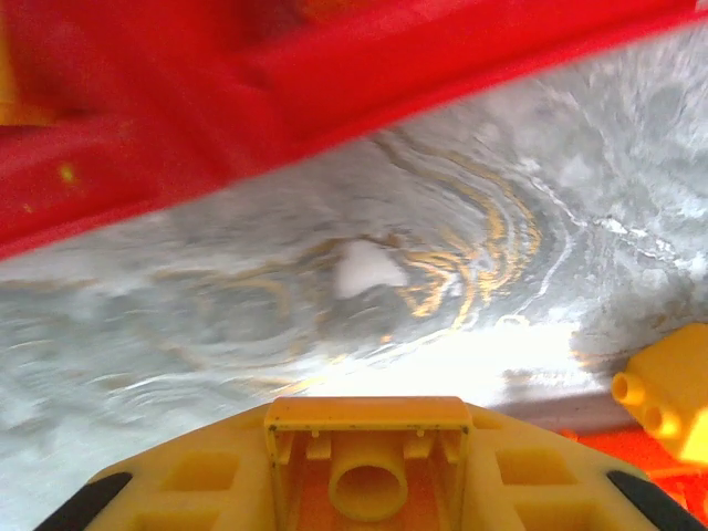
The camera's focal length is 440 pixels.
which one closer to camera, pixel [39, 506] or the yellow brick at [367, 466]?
the yellow brick at [367, 466]

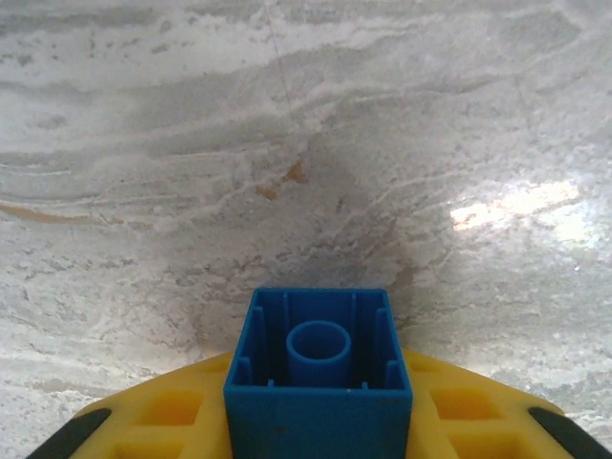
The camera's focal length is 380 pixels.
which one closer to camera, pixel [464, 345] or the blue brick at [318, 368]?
the blue brick at [318, 368]

